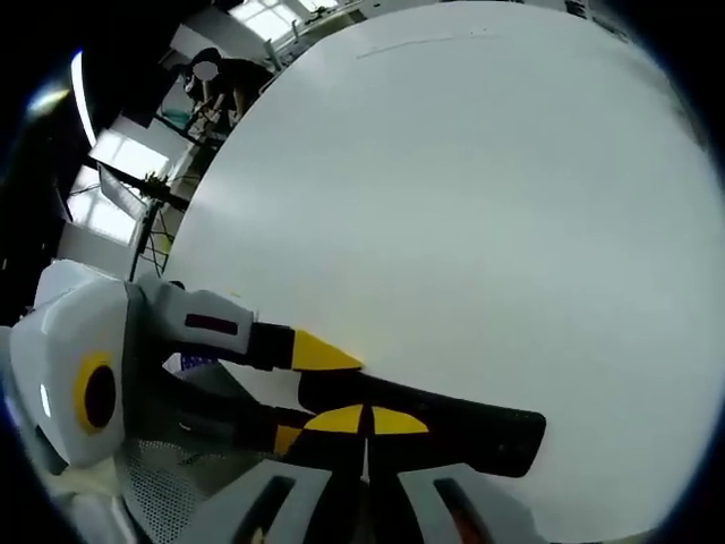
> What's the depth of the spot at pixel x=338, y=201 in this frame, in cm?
20 cm.
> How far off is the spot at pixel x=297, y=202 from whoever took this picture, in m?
Roughly 0.23 m from the viewpoint.
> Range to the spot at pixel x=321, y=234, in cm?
It's roughly 20 cm from the lens.
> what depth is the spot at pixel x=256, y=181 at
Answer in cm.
It's roughly 30 cm from the lens.
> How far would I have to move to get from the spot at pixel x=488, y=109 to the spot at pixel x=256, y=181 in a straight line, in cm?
I get 32 cm.
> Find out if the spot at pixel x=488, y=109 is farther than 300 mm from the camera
No.
